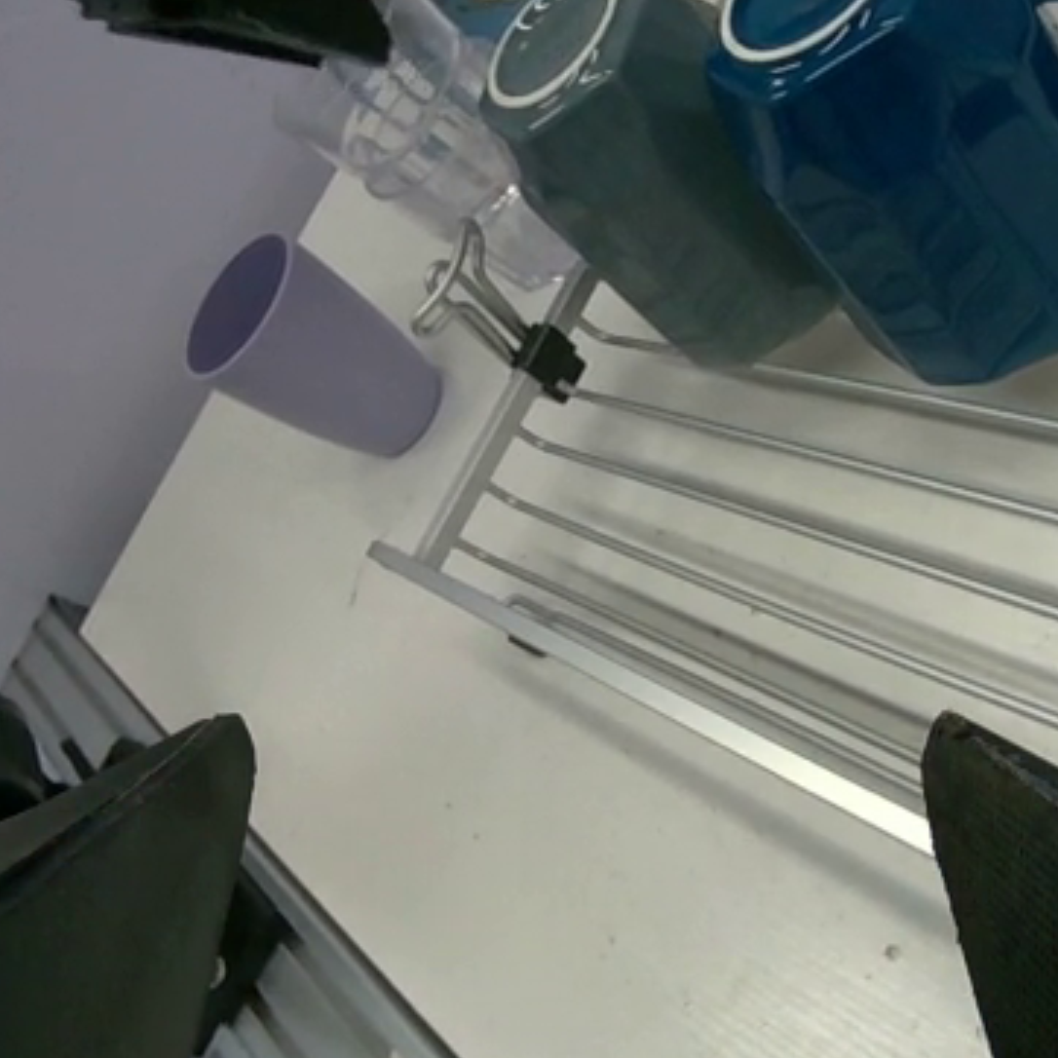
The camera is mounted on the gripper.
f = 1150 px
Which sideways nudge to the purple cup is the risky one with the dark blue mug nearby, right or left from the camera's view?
right
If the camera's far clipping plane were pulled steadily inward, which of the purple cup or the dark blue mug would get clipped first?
the purple cup
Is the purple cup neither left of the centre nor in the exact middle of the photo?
no
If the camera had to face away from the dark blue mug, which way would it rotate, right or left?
left
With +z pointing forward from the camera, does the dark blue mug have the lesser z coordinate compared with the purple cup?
yes
